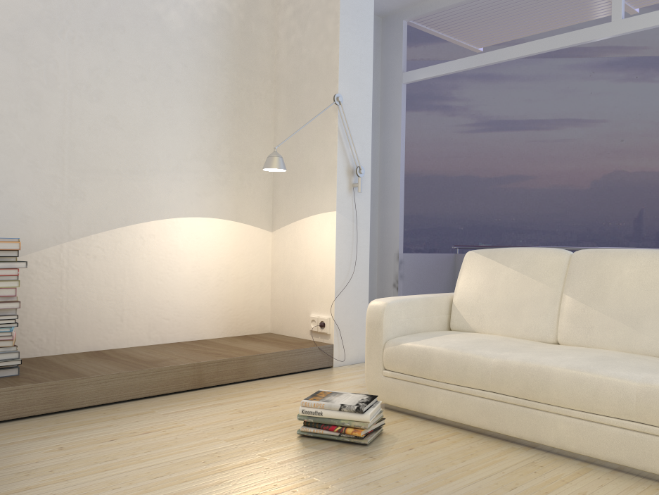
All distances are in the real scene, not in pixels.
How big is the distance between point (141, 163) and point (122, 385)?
1524 millimetres

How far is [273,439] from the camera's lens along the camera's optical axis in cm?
272

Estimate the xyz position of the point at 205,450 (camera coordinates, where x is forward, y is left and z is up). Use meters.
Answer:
(2.55, 0.51, -0.83)

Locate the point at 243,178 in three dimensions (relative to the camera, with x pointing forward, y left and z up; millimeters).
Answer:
(4651, 642, 515)

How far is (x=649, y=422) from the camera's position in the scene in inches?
91.6

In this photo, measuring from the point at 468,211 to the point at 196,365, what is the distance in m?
7.69

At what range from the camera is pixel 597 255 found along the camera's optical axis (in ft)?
10.3

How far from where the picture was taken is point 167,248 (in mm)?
4222

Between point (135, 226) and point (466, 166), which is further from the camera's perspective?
point (466, 166)

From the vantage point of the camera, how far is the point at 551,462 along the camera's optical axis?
2498 millimetres

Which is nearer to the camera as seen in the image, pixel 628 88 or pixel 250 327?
pixel 250 327

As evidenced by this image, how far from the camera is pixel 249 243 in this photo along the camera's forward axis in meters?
4.70

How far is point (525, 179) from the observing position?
10.4m

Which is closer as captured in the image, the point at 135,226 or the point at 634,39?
the point at 135,226

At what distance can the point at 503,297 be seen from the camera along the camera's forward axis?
340 centimetres

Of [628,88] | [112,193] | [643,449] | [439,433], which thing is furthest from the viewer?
[628,88]

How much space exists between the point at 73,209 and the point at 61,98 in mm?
668

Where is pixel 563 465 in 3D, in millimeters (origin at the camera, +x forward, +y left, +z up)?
(2469, -920, -857)

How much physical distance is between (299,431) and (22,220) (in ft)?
6.79

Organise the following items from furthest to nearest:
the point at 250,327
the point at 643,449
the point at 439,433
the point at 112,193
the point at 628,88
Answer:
the point at 628,88, the point at 250,327, the point at 112,193, the point at 439,433, the point at 643,449

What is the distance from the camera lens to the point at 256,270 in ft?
15.6

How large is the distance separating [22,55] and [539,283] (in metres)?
3.15

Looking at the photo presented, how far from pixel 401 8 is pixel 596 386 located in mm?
5755
